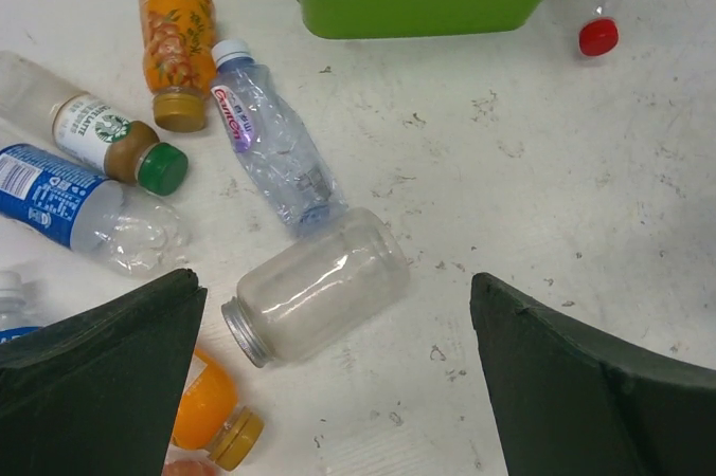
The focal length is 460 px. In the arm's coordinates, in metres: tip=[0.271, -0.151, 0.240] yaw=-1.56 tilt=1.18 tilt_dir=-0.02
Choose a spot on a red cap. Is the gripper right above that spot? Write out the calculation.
Red cap: at (600, 36)
Where the gripper would land: (321, 326)
Error right in the picture: about 0.243 m
Error up in the picture: about 0.258 m
Picture right, in the arm's axes = (cos(yaw), sin(yaw)) = (cos(-1.56), sin(-1.56)) = (0.011, -1.000)
Picture up, in the arm's axes = (-sin(yaw), cos(yaw)) = (1.000, 0.011)
Move = error right * picture right + error up * picture up = 0.243 * (0.011, -1.000) + 0.258 * (1.000, 0.011) = (0.261, -0.240) m
Target = tip + move = (0.271, -0.151) + (0.261, -0.240) = (0.532, -0.391) m
Distance to move = sqrt(0.261^2 + (-0.240)^2) = 0.355 m
Lined up (within 0.02 m)? 0.355 >= 0.02, so no
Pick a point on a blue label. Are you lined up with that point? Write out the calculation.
Blue label: at (35, 187)
Where the gripper would land: (321, 326)
Error right in the picture: about -0.207 m
Error up in the picture: about 0.091 m
Picture right, in the arm's axes = (cos(yaw), sin(yaw)) = (cos(-1.56), sin(-1.56)) = (0.011, -1.000)
Picture up, in the arm's axes = (-sin(yaw), cos(yaw)) = (1.000, 0.011)
Move = error right * picture right + error up * picture up = -0.207 * (0.011, -1.000) + 0.091 * (1.000, 0.011) = (0.089, 0.208) m
Target = tip + move = (0.271, -0.151) + (0.089, 0.208) = (0.360, 0.057) m
Distance to move = sqrt(0.089^2 + 0.208^2) = 0.226 m
Lined up (within 0.02 m)? 0.226 >= 0.02, so no
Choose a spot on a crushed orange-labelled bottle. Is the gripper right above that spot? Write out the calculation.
Crushed orange-labelled bottle: at (218, 427)
Where the gripper would land: (321, 326)
Error right in the picture: about -0.067 m
Error up in the picture: about -0.068 m
Picture right, in the arm's axes = (cos(yaw), sin(yaw)) = (cos(-1.56), sin(-1.56)) = (0.011, -1.000)
Picture up, in the arm's axes = (-sin(yaw), cos(yaw)) = (1.000, 0.011)
Move = error right * picture right + error up * picture up = -0.067 * (0.011, -1.000) + (-0.068) * (1.000, 0.011) = (-0.069, 0.066) m
Target = tip + move = (0.271, -0.151) + (-0.069, 0.066) = (0.202, -0.085) m
Distance to move = sqrt((-0.069)^2 + 0.066^2) = 0.095 m
Lined up (within 0.02 m)? 0.095 >= 0.02, so no
